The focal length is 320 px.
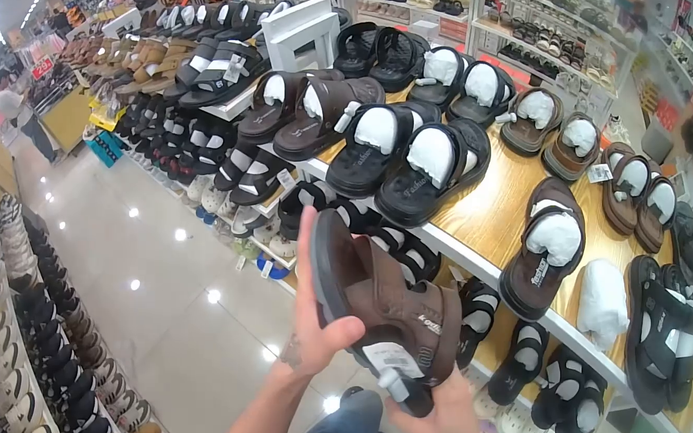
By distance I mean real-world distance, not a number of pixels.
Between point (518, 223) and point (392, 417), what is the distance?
1.173 ft

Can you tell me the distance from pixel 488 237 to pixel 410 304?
0.250 m

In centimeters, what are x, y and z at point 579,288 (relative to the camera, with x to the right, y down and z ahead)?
(37.1, 9.1, 40.0)

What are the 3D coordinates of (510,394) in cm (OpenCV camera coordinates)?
(41.2, 39.8, 61.3)

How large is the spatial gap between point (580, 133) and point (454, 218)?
0.344 m

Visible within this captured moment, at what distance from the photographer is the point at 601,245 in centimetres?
43.8

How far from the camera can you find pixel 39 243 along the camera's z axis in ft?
5.341

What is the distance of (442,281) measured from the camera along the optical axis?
79.6cm

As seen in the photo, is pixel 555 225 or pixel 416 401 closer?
pixel 416 401

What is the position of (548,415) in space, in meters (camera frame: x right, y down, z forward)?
(0.512, 0.439, 0.553)

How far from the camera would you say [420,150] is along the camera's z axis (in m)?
0.461

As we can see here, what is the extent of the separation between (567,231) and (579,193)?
0.237m

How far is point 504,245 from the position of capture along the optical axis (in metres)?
0.451

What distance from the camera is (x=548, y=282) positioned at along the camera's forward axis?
14.99 inches

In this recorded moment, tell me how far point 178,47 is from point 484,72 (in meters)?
0.747

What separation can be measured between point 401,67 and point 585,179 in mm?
455

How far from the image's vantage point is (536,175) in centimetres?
53.3

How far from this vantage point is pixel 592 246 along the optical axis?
1.434 ft

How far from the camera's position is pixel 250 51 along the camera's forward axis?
62.9 cm
